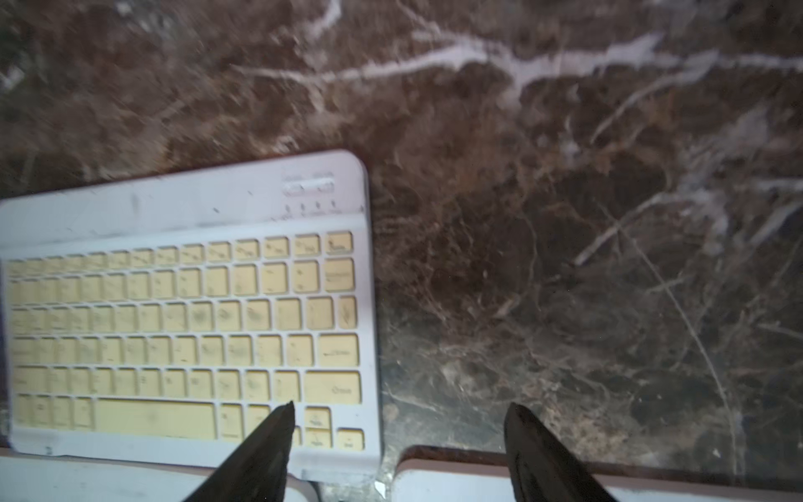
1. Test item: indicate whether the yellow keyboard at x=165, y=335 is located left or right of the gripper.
Left, that's it.
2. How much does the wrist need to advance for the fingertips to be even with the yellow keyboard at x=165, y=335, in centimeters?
5.5 centimeters forward.
